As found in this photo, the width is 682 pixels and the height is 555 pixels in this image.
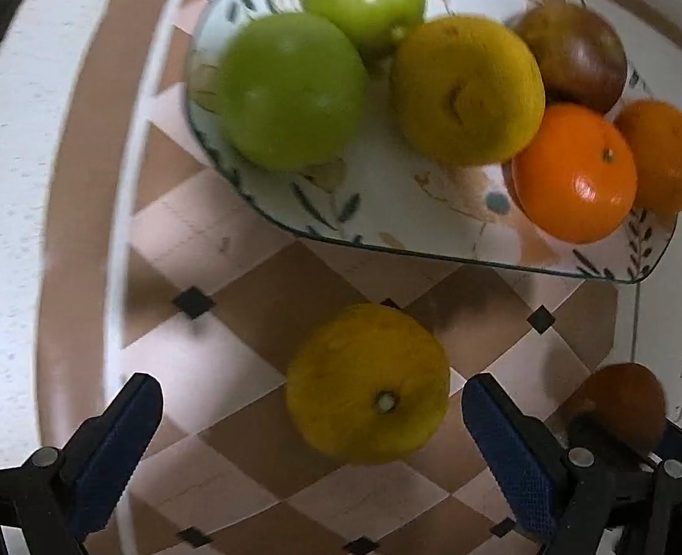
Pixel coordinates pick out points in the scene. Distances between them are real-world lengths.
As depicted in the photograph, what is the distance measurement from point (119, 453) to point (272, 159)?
9.8cm

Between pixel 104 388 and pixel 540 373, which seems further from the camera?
pixel 540 373

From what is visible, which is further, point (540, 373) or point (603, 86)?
point (540, 373)

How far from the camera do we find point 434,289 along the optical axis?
0.548 ft

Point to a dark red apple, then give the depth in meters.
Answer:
[579, 54], 0.120 meters

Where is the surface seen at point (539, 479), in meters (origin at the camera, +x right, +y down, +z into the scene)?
(0.043, 0.043, 0.065)

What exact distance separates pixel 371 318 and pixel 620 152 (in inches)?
4.98

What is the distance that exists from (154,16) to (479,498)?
0.311 meters

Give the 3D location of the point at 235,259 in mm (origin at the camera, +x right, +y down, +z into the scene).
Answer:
(-44, -7, 156)

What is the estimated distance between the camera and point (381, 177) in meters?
0.157

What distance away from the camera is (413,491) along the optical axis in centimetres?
16.2

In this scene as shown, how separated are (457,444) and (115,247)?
0.603 ft

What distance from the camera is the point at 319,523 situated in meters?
0.155

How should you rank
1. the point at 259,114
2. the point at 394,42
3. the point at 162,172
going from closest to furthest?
the point at 259,114, the point at 394,42, the point at 162,172

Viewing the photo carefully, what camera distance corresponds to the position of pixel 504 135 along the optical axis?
0.384 feet

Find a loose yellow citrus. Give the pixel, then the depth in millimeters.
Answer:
[369,384], 106 millimeters

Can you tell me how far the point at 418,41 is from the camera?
113 mm

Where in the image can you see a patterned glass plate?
(432, 222)

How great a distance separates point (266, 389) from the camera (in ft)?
0.509

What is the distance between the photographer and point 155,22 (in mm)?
154

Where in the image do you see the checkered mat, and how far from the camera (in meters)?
(245, 466), 0.152 meters
